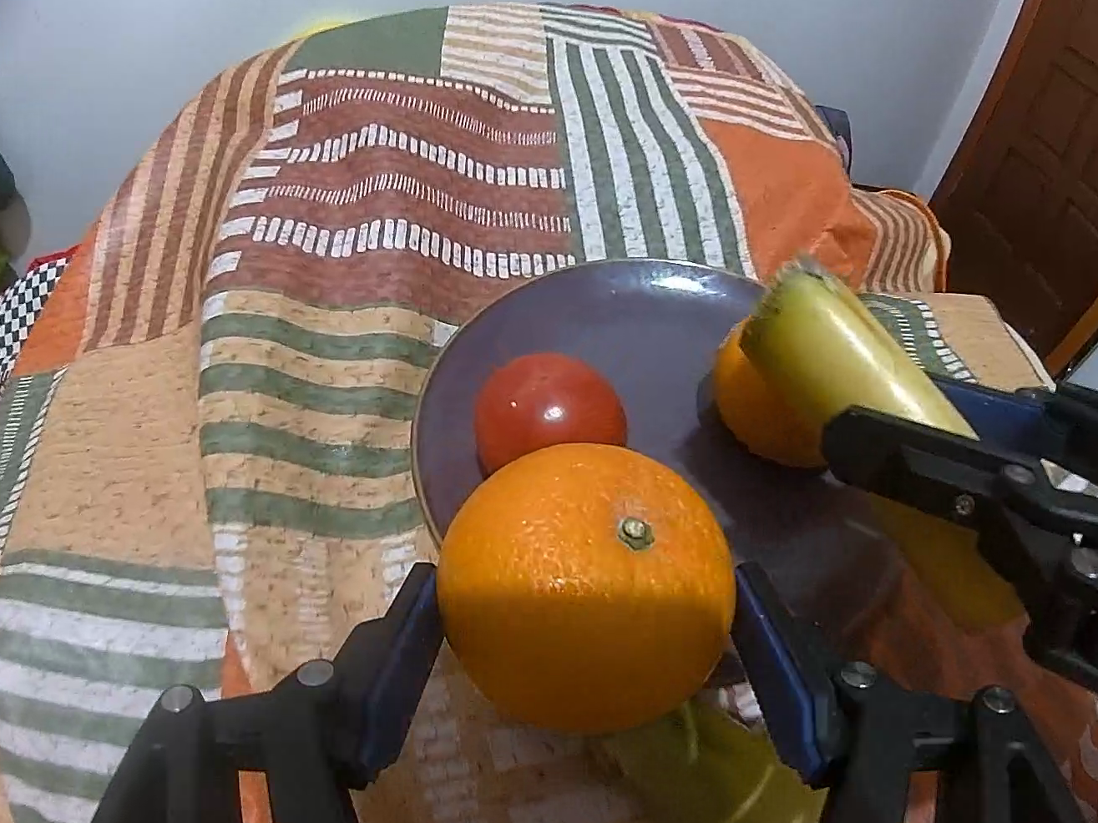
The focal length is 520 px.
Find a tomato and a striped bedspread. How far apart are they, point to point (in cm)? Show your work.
Tomato: at (547, 406), depth ≈ 15.2 cm
Striped bedspread: at (338, 192), depth ≈ 21.7 cm
Gap in the image plane ≈ 16.3 cm
Depth gap = 21.7 - 15.2 = 6.5 cm
Total distance = sqrt(gap in the image plane^2 + depth gap^2) = sqrt(16.3^2 + 6.5^2) = 17.5 cm
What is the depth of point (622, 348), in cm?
21.6
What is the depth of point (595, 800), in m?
0.12
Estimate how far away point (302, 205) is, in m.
0.20
